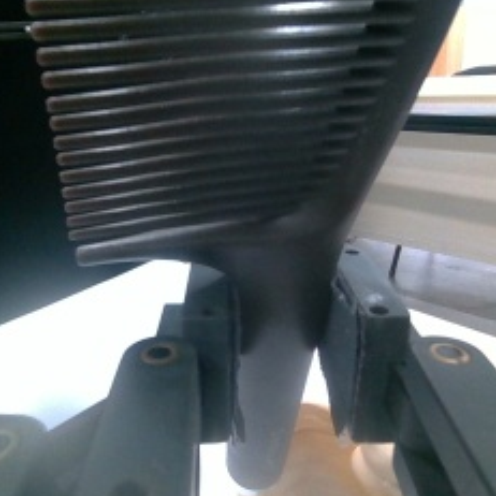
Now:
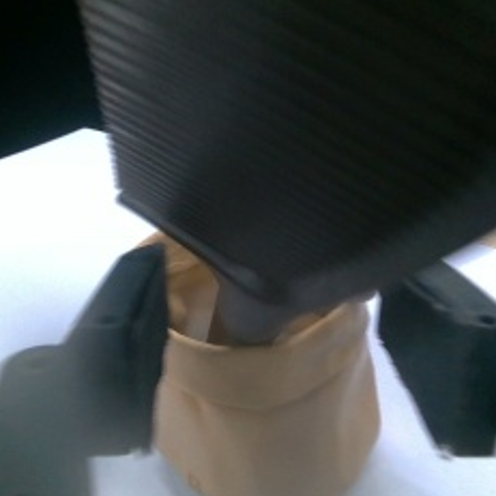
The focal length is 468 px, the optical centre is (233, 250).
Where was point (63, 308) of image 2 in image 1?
hidden
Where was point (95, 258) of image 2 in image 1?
hidden
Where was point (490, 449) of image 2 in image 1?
on the gripper
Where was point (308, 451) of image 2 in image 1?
out of view
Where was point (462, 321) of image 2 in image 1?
on the gripper
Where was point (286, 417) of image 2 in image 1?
out of view
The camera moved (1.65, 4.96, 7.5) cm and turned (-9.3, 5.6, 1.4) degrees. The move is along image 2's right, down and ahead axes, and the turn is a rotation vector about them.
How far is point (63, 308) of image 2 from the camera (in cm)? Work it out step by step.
Same point in image 1: hidden, so can't triangulate
Depth ~ 25.9 cm
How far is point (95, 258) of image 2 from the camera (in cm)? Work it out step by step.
Same point in image 1: hidden, so can't triangulate
Depth ~ 29.9 cm
